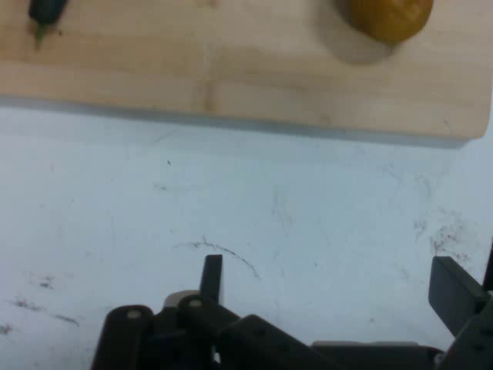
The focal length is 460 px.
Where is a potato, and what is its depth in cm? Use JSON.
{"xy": [390, 16], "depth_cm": 26.9}
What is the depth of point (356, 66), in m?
0.30
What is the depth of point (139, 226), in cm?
32.7
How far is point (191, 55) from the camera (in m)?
0.29
